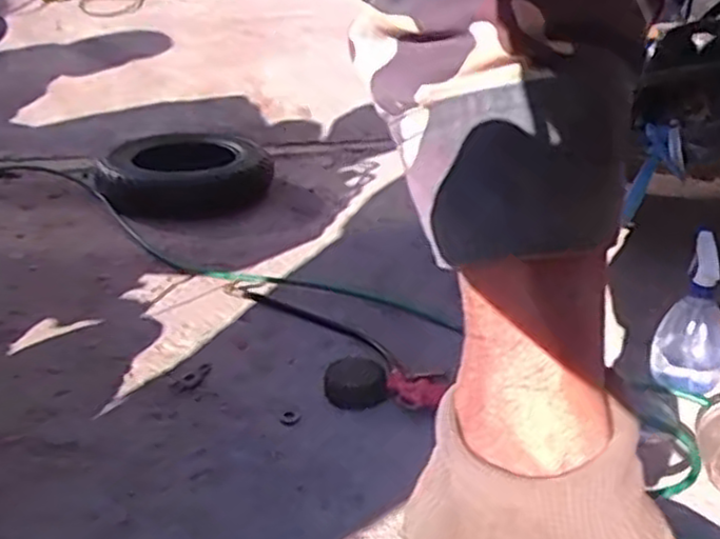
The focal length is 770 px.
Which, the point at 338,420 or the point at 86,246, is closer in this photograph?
the point at 338,420

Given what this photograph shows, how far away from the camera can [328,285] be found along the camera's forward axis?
3.959ft

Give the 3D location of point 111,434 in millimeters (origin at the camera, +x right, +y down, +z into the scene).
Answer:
(-272, 181, 856)

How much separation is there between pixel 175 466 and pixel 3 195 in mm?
906

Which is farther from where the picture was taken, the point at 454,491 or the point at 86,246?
the point at 86,246

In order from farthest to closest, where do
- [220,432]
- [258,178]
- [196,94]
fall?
[196,94] > [258,178] > [220,432]

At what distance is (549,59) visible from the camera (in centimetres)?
23.3

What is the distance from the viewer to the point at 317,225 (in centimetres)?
140.8

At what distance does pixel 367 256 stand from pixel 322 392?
0.427 m

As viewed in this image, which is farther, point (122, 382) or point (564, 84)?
point (122, 382)

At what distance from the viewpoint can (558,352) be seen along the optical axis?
23.1 centimetres

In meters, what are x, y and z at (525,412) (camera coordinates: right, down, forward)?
(0.051, 0.044, 0.233)

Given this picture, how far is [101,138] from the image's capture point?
5.703ft

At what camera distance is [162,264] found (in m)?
1.257

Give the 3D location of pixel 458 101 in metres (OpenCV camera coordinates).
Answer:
(0.031, -0.053, 0.240)

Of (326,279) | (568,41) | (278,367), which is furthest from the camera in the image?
(326,279)

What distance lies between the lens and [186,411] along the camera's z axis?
0.898 m

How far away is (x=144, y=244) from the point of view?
1311 mm

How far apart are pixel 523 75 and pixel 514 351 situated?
0.084m

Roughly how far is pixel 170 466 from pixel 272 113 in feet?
4.085

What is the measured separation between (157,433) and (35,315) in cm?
33.9

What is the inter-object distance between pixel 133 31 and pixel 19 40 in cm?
31.5

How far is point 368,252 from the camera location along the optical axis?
1.321m
